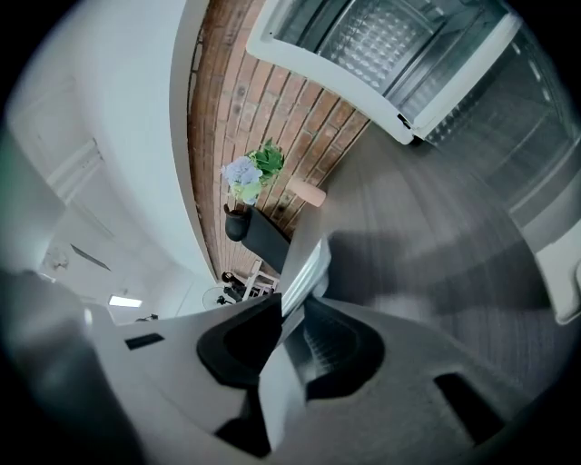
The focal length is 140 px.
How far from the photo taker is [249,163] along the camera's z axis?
336 mm

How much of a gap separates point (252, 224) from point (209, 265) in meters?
1.820

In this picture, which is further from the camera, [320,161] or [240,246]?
[240,246]

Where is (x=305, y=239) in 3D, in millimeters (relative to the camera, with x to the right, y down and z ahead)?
(41, 31, 439)

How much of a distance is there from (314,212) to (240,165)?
28.3 centimetres

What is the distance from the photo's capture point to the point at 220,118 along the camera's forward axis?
0.440m

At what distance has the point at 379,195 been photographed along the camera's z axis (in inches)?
7.91

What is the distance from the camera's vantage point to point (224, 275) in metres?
2.096

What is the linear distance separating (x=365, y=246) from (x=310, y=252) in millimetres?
179

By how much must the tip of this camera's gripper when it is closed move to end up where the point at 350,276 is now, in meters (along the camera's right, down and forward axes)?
(0.090, 0.014, 0.076)

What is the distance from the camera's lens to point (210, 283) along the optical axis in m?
3.398

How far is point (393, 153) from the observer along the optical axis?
0.199 m

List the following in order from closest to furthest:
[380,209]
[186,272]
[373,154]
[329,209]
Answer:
[380,209], [373,154], [329,209], [186,272]

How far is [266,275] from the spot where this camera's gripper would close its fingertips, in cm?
138.5

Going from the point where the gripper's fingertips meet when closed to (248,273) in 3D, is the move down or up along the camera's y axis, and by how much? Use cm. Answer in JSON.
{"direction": "down", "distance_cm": 63.1}

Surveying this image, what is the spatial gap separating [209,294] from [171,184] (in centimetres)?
347.4

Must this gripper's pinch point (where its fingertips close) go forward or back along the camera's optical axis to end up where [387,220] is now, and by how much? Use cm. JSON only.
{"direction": "forward", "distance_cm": 5.9}

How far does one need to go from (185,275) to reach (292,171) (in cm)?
428.8

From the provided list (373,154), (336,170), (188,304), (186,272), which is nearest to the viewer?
(373,154)

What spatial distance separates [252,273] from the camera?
1.404 meters

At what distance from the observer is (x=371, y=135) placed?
12.03 inches

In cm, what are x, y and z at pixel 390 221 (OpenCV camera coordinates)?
(12.9, -1.1, 15.8)

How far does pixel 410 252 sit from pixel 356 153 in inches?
14.14

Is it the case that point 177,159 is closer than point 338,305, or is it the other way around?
point 338,305

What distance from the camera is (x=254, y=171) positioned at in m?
0.339

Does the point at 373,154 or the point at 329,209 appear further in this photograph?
the point at 329,209

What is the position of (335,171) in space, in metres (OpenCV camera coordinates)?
(0.155, -0.213, 0.464)
